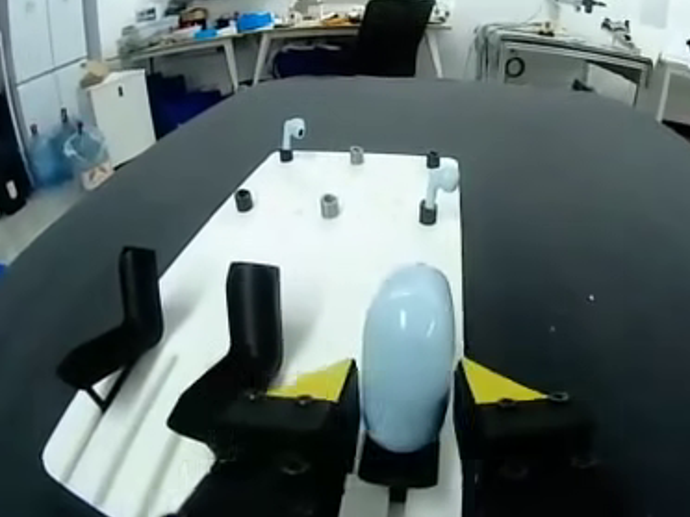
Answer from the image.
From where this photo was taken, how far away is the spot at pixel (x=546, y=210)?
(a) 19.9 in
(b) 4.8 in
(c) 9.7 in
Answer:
c
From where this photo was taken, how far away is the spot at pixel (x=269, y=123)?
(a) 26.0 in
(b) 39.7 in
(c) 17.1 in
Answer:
c
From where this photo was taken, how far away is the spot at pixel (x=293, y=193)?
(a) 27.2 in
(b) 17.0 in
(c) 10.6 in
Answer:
c
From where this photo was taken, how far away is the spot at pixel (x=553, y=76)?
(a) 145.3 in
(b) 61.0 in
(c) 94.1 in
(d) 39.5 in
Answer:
c
